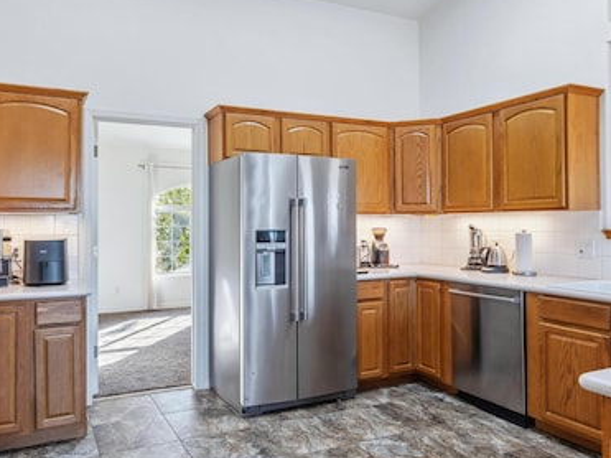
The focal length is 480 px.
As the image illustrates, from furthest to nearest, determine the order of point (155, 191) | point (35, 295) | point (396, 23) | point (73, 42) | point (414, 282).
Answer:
point (155, 191), point (396, 23), point (414, 282), point (73, 42), point (35, 295)

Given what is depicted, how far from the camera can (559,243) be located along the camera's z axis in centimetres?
365

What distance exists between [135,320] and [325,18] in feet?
14.3

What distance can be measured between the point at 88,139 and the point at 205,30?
129 centimetres

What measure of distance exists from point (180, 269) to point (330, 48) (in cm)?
425

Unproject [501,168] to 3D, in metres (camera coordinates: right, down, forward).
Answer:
(1.40, -0.44, 3.65)

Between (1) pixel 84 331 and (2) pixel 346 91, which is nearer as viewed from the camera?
(1) pixel 84 331

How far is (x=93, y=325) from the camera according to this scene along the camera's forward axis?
344 centimetres

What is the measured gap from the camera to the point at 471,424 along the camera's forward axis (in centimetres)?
320

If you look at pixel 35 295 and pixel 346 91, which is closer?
pixel 35 295

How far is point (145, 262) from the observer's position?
22.7ft

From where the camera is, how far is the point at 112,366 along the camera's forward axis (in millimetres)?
4186

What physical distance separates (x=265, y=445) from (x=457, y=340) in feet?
5.22

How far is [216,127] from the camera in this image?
11.9 feet

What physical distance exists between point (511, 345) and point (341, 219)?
134 cm

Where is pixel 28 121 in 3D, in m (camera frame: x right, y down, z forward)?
(-1.74, -0.68, 2.87)

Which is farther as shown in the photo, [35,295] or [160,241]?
[160,241]

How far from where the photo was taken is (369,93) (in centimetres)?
457

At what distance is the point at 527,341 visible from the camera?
3.14 meters

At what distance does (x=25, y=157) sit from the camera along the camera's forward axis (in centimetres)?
287

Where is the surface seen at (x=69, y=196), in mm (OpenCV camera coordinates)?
(-1532, -208, 2993)

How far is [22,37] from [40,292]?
1826 millimetres

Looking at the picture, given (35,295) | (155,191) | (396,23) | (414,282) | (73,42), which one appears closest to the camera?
(35,295)
